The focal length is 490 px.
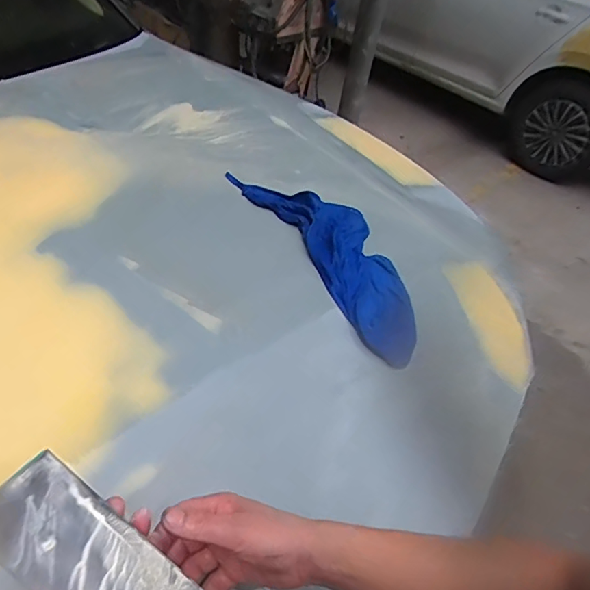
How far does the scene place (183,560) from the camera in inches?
17.23

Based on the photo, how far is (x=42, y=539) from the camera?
0.349 m

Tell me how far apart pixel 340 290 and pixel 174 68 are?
2.993ft

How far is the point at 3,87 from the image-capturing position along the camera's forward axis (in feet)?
3.394

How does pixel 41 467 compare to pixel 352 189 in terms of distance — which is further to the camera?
pixel 352 189

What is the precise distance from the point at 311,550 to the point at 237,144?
0.832 metres

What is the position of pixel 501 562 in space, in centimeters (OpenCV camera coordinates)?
(17.1, 22.2, 40.3)

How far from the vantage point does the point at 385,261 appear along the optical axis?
828 mm

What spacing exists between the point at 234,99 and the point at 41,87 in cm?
45.1

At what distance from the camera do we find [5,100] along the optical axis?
3.243ft

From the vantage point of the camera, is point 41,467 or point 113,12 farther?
point 113,12

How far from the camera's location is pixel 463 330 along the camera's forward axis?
1.058 meters

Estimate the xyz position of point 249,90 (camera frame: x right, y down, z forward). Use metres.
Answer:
(-0.121, -0.544, 1.291)

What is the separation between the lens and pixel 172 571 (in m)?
0.365

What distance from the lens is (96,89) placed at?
3.671ft

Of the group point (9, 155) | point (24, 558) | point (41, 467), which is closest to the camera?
point (24, 558)

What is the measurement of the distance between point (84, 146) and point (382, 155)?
0.738m

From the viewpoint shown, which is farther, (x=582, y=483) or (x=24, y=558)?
(x=582, y=483)

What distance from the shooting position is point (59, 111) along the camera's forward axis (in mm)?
1003

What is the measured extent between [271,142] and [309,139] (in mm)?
107

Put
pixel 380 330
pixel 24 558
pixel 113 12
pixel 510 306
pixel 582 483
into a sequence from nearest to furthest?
pixel 24 558 < pixel 380 330 < pixel 510 306 < pixel 113 12 < pixel 582 483

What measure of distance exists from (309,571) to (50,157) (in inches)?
30.89

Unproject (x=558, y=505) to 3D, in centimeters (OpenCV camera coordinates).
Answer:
(91.8, 73.2, 168.9)
